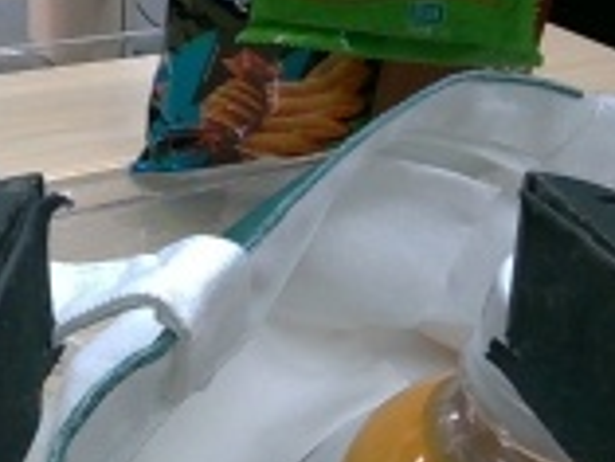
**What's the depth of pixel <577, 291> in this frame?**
3.5 inches

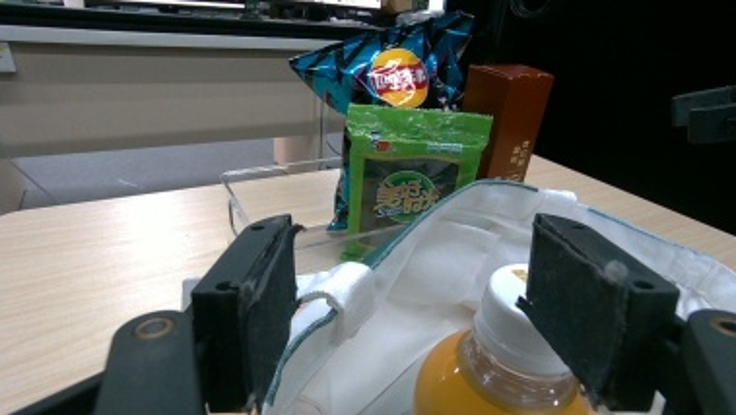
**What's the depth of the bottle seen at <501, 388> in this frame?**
4.7 inches

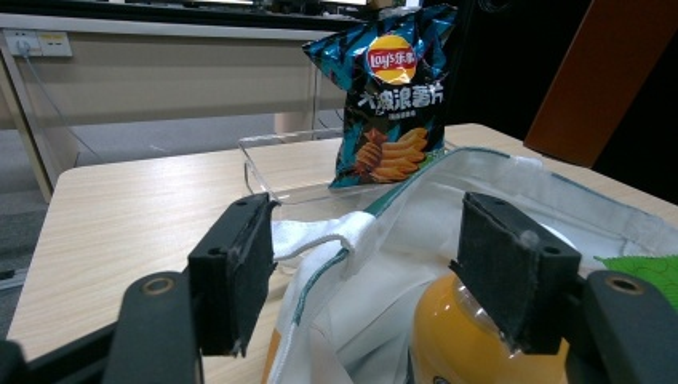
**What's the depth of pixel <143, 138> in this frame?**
81.8 inches

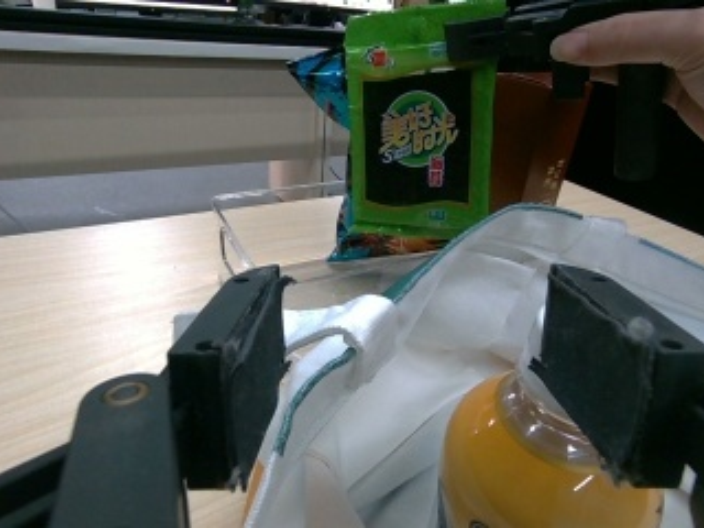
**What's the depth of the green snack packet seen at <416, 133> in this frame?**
13.1 inches

